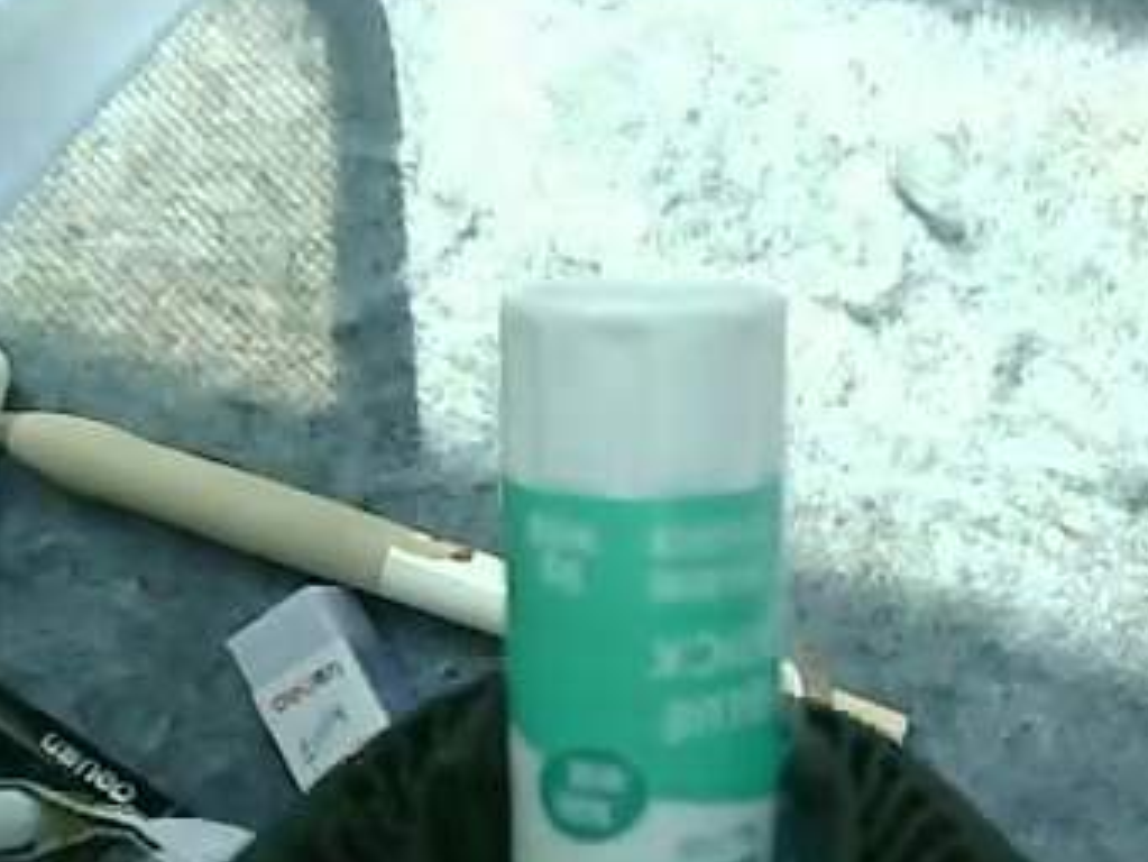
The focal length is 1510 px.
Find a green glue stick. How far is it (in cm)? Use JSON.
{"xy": [637, 506], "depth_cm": 10.7}
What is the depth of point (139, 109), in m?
0.243
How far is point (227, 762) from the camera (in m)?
0.228
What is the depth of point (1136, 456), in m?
0.218
